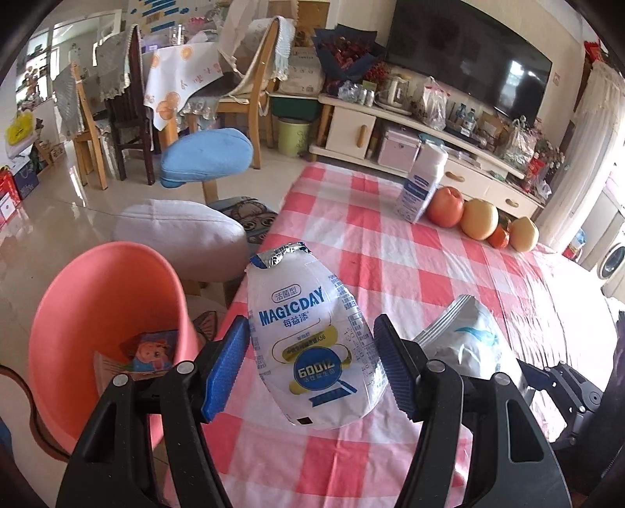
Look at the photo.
[request] Is distance camera to the crumpled white plastic drink bottle at (313, 344) smaller than 47 mm? Yes or no?
[reply] No
[request] What margin of depth does the pink-and-white checked tablecloth at (391, 242) have over the surface at (238, 402)?
[reply] 172 mm
[request] Range to the surface at (326, 215)?
[reply] 365 mm
[request] what is distance of the surface at (198, 94) to the camera
[reply] 981 mm
[request] What distance is there between the crumpled white plastic drink bottle at (313, 344) and the surface at (326, 215)?
[reply] 281 mm
[request] How much farther from the viewer is the surface at (459, 110) than the surface at (285, 206)?
[reply] 798 mm
[request] Tell me the distance from the camera to the surface at (361, 166).
[reply] 1437 mm
